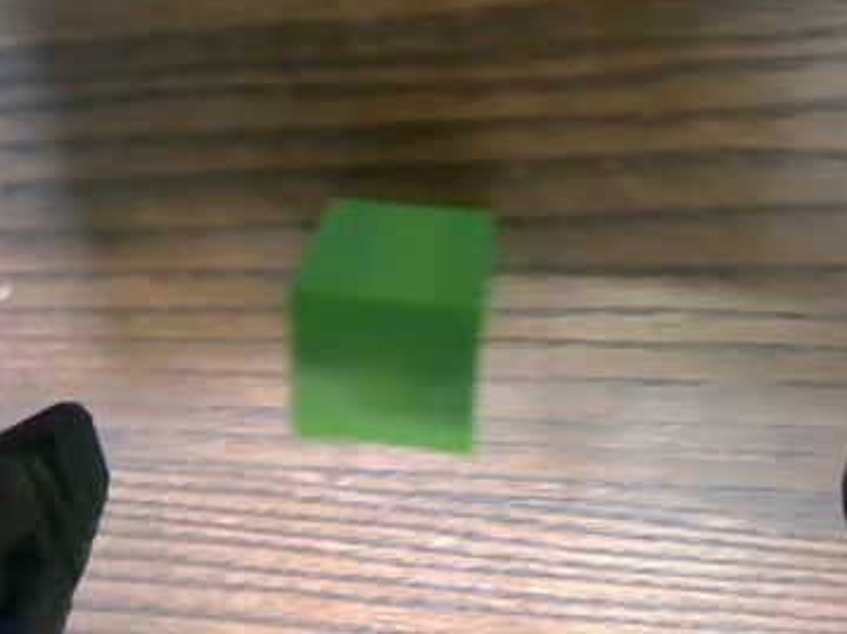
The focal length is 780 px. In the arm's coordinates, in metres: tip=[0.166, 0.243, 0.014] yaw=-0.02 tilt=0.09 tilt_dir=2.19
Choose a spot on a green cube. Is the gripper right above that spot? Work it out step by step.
Green cube: pixel (390, 281)
Going straight down, the gripper lands at: (472, 430)
Error right in the picture ≈ -0.011 m
Error up in the picture ≈ 0.019 m
Picture right, in the arm's axes = (cos(yaw), sin(yaw)) = (cos(-0.02), sin(-0.02)) = (1.000, -0.020)
Picture up, in the arm's axes = (-sin(yaw), cos(yaw)) = (0.020, 1.000)
Move = error right * picture right + error up * picture up = -0.011 * (1.000, -0.020) + 0.019 * (0.020, 1.000) = (-0.011, 0.019) m
Goal = tip + move = (0.166, 0.243) + (-0.011, 0.019) = (0.155, 0.262) m
Length of the move = sqrt((-0.011)^2 + 0.019^2) = 0.022 m
Lined up (within 0.02 m)? 0.022 >= 0.02, so no
